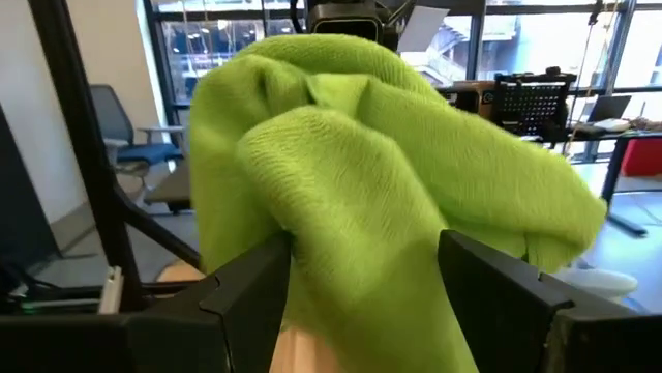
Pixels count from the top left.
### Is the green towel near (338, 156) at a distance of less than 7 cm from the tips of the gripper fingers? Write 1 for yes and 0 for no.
1

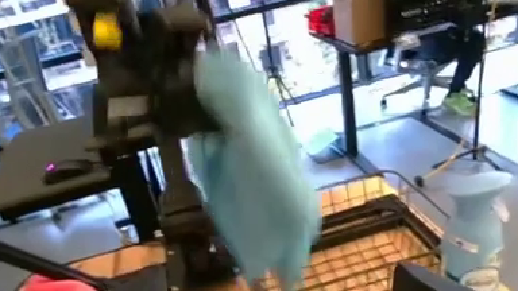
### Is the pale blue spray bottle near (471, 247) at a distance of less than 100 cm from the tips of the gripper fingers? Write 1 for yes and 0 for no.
1

